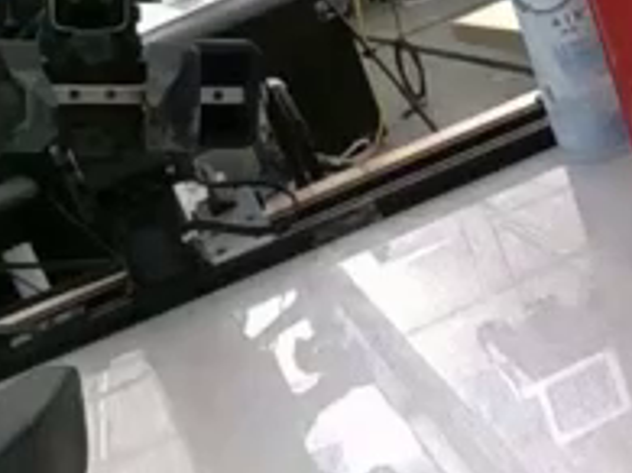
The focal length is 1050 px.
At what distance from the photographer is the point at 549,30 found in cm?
67.2

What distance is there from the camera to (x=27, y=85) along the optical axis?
0.558 metres

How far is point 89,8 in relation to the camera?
59.2 centimetres

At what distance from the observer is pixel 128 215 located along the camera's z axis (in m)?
0.738

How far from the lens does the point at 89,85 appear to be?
583 mm

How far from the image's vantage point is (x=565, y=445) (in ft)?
1.365

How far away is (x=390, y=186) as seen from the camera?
0.775 m

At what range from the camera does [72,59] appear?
579 mm
